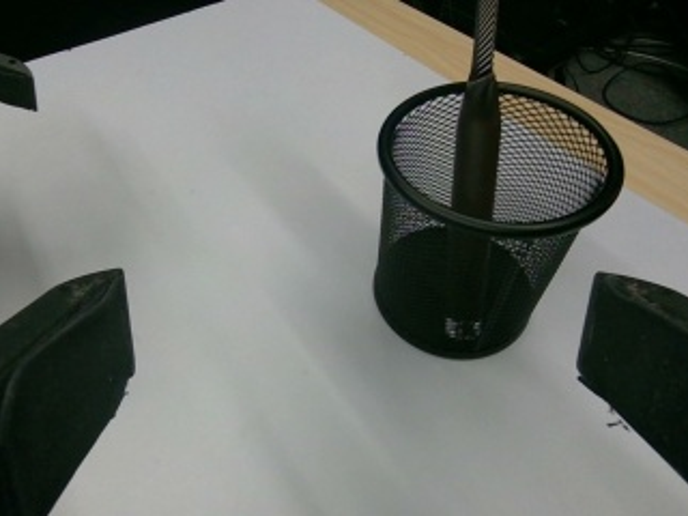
* **the cup seen at (493, 267) range from camera:** 181 millimetres.
* **camera depth of the spot at (235, 482):** 197 millimetres.
* **the spot at (459, 428) camera depth:** 213 millimetres.
* **distance from camera to the spot at (271, 302):** 254 millimetres.
* **further back: the spot at (381, 278) or the spot at (684, 59):** The spot at (684, 59).
* **camera depth of the spot at (467, 332):** 218 millimetres.
* **lens-to-spot at (153, 147) distance:** 336 millimetres.
